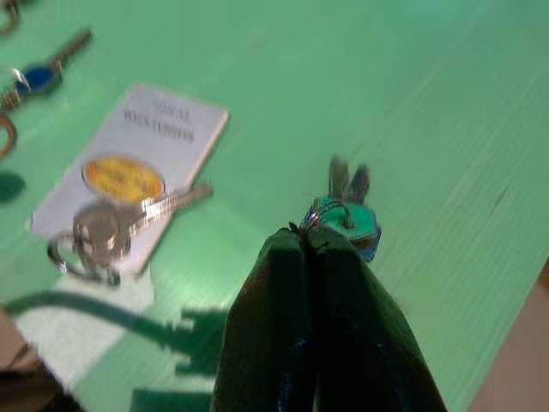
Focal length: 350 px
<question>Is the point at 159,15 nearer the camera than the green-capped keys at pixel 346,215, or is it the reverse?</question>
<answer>I'd say the green-capped keys at pixel 346,215.</answer>
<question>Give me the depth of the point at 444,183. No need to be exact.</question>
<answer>It's roughly 143 mm from the lens.</answer>
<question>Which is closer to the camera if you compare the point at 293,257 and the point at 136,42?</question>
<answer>I'd say the point at 293,257.</answer>
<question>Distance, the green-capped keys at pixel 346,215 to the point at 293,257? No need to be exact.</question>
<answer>Approximately 63 mm.</answer>
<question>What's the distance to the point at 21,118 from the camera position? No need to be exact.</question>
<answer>Close to 158 mm.</answer>
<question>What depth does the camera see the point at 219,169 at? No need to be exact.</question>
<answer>It's about 146 mm away.</answer>
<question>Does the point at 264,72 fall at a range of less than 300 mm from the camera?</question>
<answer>Yes.</answer>
